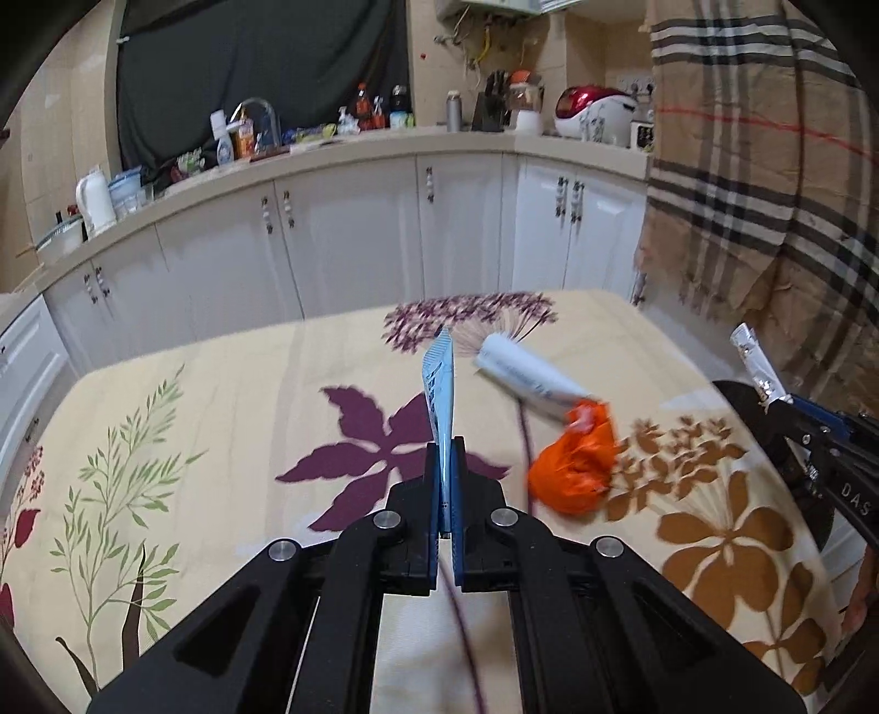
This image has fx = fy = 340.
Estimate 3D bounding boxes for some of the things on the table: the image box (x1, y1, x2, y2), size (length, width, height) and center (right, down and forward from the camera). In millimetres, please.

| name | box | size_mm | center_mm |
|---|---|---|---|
| orange plastic bag | [528, 399, 617, 515] | [55, 39, 39] | [74, 58, 161] |

